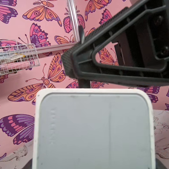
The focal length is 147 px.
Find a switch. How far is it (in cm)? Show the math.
Position in the image: (94, 150)
Edges: (32, 152), (155, 152)
Apparent size = 155 - 32 = 123 px
Physical size ≈ 6.1 cm
Distance = focal length × physical size / apparent size = 147 × 6.1 / 123 = 7.3 cm
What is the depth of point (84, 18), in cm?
94.3
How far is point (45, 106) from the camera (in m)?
0.07
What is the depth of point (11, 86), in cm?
67.9
